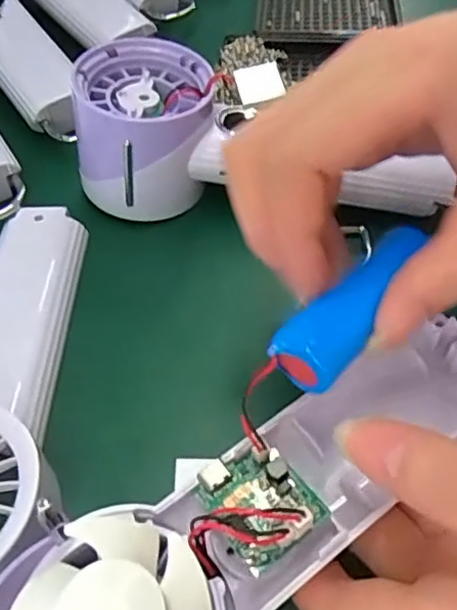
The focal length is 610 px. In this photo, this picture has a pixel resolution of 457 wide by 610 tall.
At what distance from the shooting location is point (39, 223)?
280mm

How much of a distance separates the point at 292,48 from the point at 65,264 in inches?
7.79

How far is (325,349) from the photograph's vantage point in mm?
172

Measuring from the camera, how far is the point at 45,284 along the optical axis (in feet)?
0.860

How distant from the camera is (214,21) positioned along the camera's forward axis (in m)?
0.438

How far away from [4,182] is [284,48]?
18.2 cm

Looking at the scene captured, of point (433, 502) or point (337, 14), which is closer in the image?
point (433, 502)

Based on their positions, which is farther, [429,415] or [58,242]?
[58,242]

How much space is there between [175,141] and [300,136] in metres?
0.100

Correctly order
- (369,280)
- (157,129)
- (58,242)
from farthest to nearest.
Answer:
(58,242) > (157,129) > (369,280)

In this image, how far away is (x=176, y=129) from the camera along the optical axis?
0.253 metres

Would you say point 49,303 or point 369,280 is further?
point 49,303

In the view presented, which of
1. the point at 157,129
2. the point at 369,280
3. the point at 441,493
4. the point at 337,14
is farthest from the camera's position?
the point at 337,14

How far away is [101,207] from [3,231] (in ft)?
0.151

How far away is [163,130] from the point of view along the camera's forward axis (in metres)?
0.252

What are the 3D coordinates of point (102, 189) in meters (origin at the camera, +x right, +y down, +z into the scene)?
(-0.059, -0.054, 0.282)

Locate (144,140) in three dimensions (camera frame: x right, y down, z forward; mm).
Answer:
(-35, -69, 254)

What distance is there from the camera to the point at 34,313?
25.4 centimetres

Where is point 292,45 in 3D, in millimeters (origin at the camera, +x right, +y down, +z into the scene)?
(38, -156, 361)

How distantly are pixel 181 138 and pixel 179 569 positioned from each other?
0.563 ft

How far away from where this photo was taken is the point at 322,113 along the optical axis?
0.171 m

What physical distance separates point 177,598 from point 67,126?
10.16 inches

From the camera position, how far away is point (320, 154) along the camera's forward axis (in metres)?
0.167
